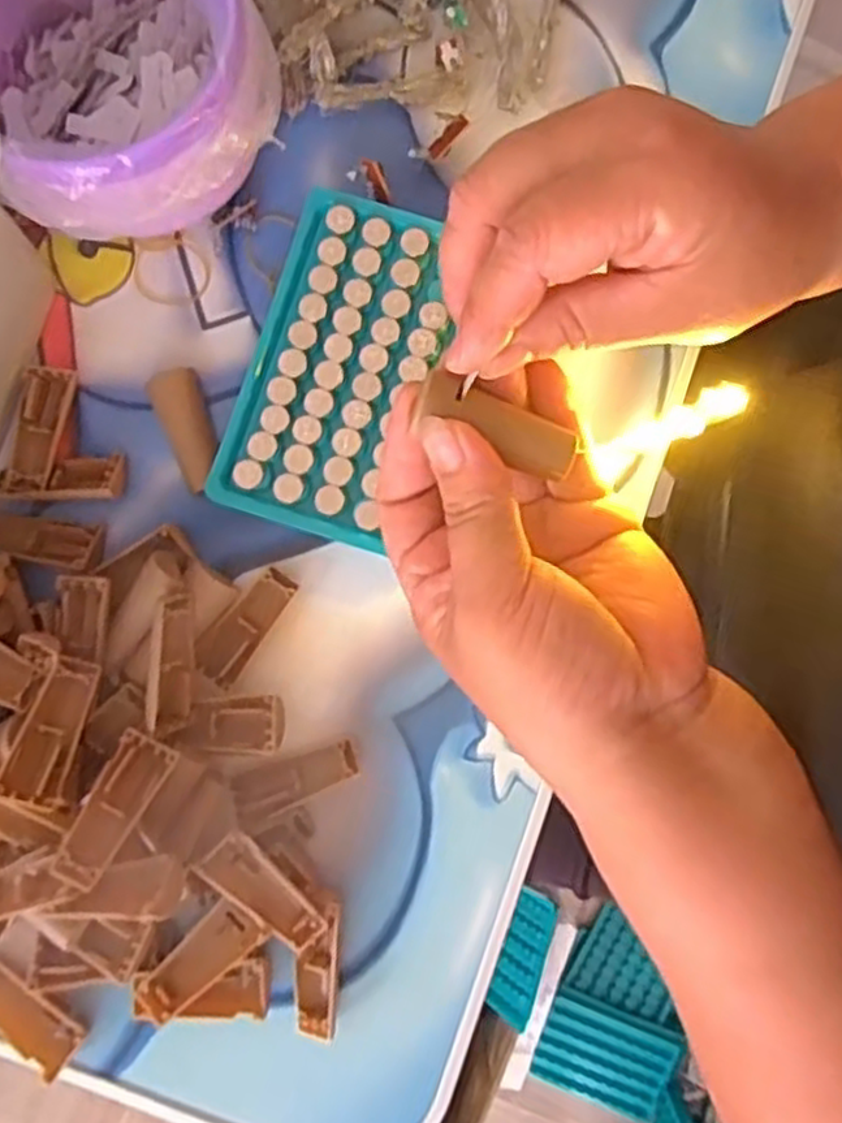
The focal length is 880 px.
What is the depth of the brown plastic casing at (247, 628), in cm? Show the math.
Edge pixels: (282, 572), (204, 677)
Actual span ≈ 5.1 cm
Span in pixels = √((282 - 204)² + (677 - 572)²) = 131 px
Distance = focal length · actual span / span in pixels = 880 · 5.1 / 131 = 34.3 cm
